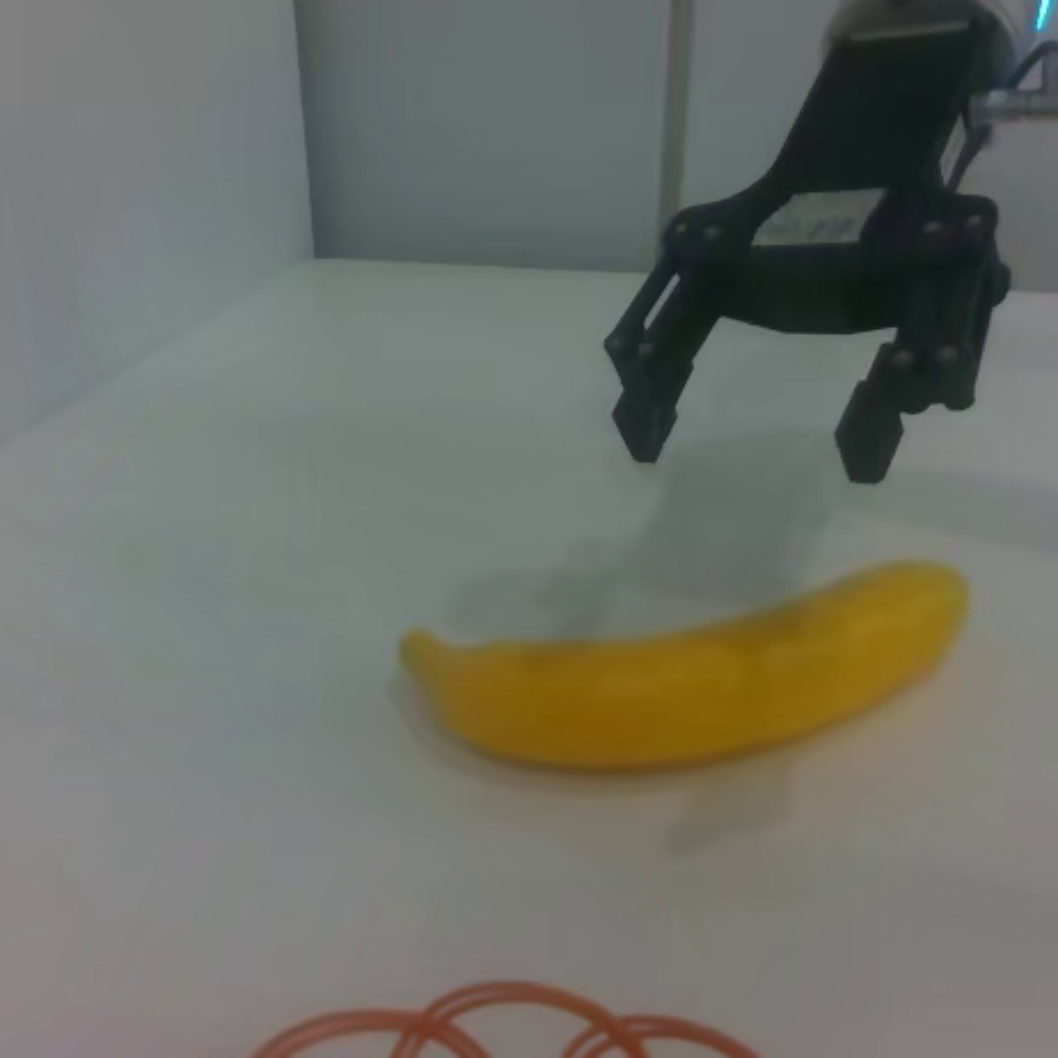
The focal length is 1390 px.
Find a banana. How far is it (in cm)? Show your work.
Pixel: (692, 681)
Edge pixels: (436, 714), (953, 641)
Apparent size = √((953 − 436)² + (714 − 641)²) = 522 px
Real size ≈ 15.9 cm
Distance = focal length × real size / apparent size = 1390 × 15.9 / 522 = 42.3 cm
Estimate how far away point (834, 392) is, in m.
0.646
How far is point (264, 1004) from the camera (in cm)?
32.9
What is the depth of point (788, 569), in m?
0.498
